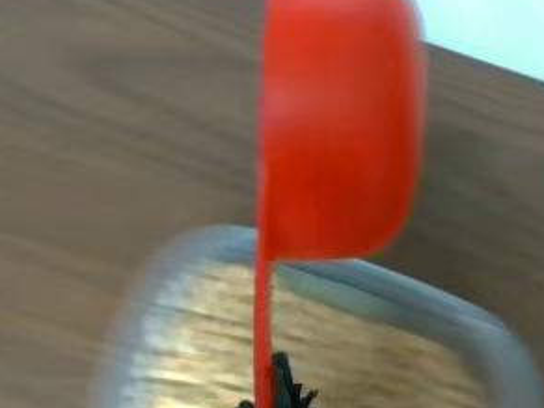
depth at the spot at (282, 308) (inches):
10.4
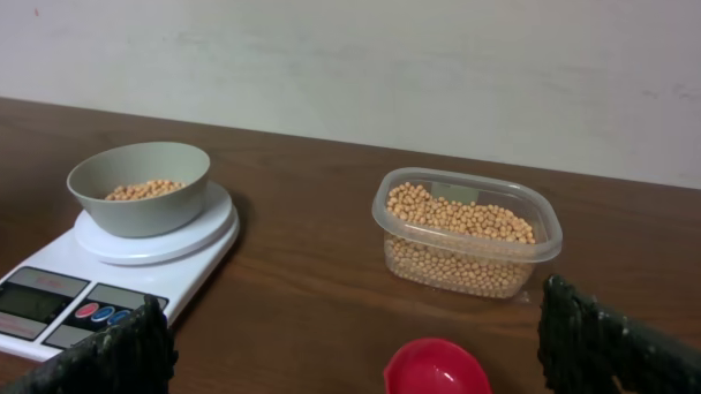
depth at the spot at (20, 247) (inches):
14.3
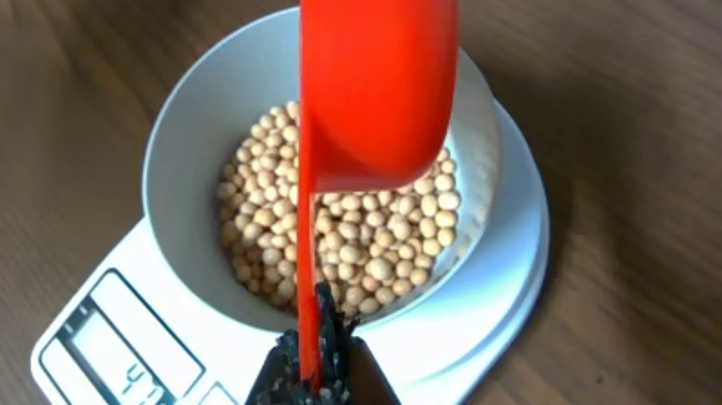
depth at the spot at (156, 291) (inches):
9.7
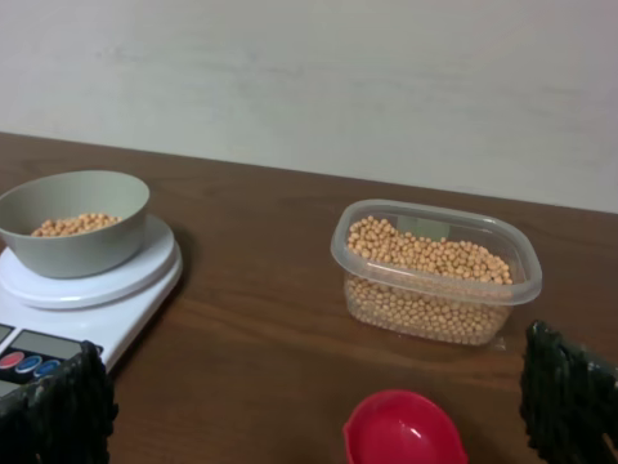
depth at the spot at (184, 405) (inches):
11.0
